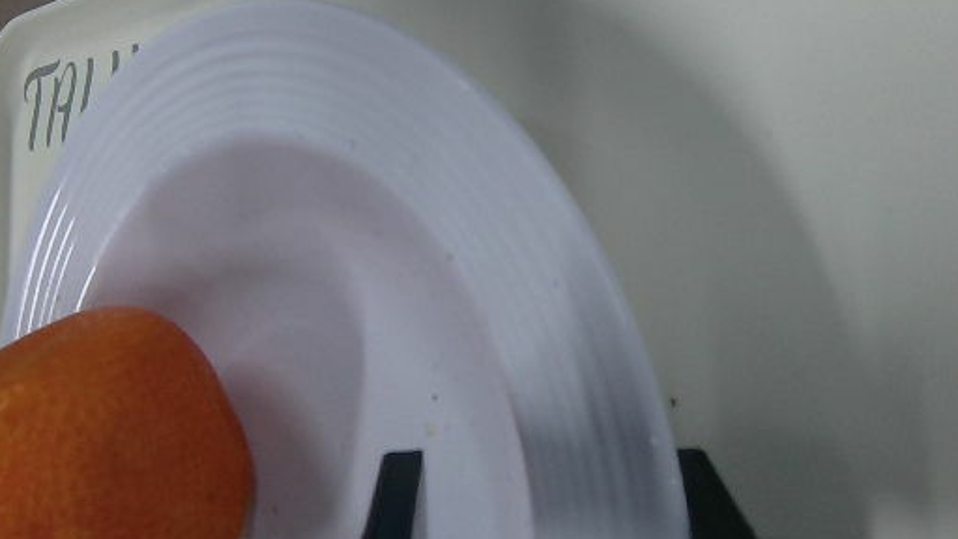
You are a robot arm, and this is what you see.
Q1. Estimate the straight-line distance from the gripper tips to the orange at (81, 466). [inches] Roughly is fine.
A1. 3

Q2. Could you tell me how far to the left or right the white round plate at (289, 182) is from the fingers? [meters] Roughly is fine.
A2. 0.05 left

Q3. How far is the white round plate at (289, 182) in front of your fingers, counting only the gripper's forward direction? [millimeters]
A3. 22

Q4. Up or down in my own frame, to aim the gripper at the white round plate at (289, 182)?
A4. up

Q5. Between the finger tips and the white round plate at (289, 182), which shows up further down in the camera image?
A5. the finger tips

